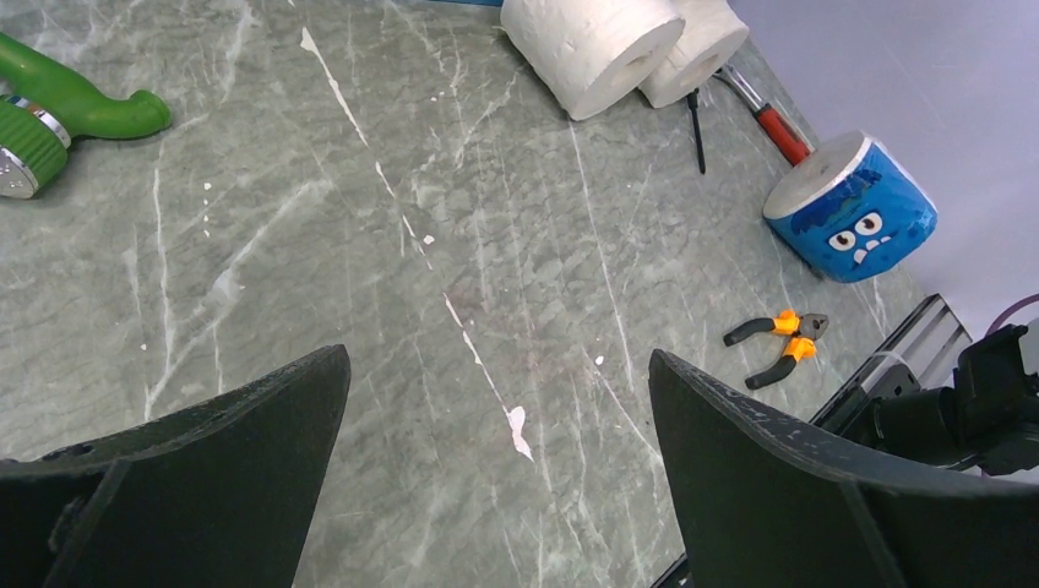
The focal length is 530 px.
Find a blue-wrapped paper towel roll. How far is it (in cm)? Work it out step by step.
Position in the image: (849, 208)
Opposite edges: (804, 161), (897, 263)
Size in the image = sqrt((897 - 804)^2 + (263 - 161)^2) = 138 px
Actual size: about 13.2 cm
Distance = focal length * actual size / size in the image = 530 * 13.2 / 138 = 50.7 cm
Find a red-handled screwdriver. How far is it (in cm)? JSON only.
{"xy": [792, 146], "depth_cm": 61.3}
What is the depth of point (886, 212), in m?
0.462
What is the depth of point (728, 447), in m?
0.095
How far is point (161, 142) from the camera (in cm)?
28.8
